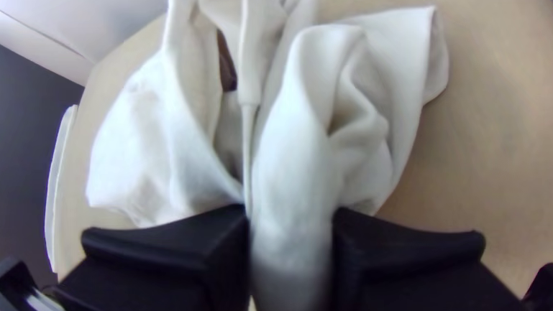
Quick one: the spot at [488, 108] or the spot seen at [292, 153], which is farther out from the camera? spot at [488, 108]
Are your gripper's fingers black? Yes, they are black.
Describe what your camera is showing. Black gripper fingers are on either side of a bunched-up white cloth, over a plain tan surface.
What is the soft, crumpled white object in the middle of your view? It is a piece of white cloth.
